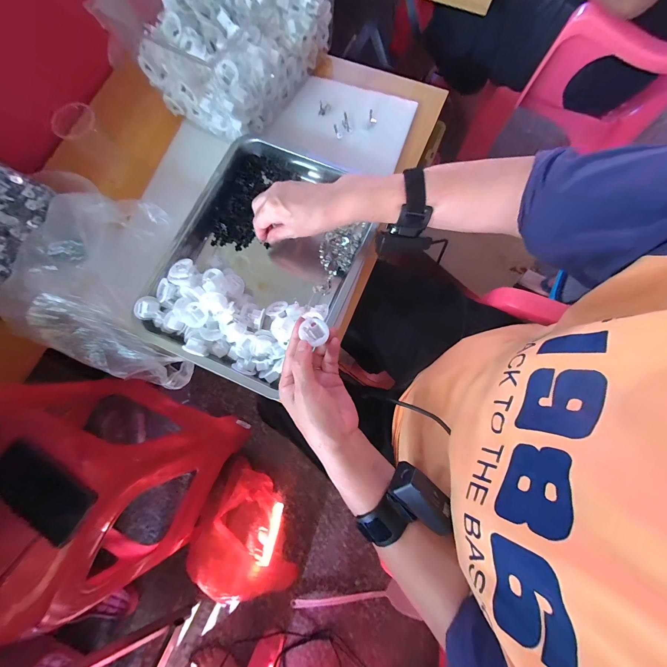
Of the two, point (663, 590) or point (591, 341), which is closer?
point (663, 590)

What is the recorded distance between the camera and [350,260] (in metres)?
0.460

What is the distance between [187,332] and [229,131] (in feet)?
1.166

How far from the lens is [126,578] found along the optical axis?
0.699 metres

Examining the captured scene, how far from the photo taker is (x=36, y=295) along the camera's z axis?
1.281 ft

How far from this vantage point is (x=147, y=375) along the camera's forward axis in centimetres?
43.5

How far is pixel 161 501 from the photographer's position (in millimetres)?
1055

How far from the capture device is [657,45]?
0.561 meters

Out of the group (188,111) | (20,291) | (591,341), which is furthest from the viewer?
(188,111)

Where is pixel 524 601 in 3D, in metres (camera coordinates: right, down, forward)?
(0.122, 0.172, 0.183)

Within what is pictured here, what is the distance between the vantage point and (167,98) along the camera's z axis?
487 millimetres

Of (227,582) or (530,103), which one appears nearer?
(530,103)

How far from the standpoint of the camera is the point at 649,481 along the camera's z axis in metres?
0.147

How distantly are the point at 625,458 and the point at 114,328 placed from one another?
0.538 meters

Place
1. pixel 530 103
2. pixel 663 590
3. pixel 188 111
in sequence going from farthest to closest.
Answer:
pixel 530 103, pixel 188 111, pixel 663 590

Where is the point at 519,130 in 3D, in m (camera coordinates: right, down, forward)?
(0.553, -0.602, 0.849)

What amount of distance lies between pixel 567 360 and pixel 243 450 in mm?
954

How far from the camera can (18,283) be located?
384 mm

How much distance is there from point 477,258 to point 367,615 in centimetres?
120.0

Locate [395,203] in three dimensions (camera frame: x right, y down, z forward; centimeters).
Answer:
(7.5, -15.7, 34.6)

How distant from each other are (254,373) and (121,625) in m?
1.627

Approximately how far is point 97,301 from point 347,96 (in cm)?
53.8

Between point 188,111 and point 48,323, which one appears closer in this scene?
point 48,323
